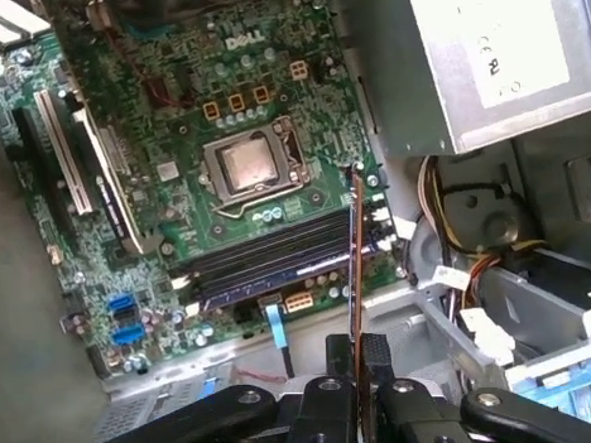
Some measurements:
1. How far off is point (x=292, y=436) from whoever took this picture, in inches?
Approximately 3.7 inches.
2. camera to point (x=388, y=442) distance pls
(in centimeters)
Point (x=388, y=442) sits about 10.8 centimeters away.
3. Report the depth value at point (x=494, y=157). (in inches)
14.8 inches, roughly.
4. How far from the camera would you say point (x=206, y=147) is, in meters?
0.354 meters from the camera.
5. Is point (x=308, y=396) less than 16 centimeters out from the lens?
Yes
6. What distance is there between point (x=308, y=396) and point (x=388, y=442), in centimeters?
approx 2.0 centimeters
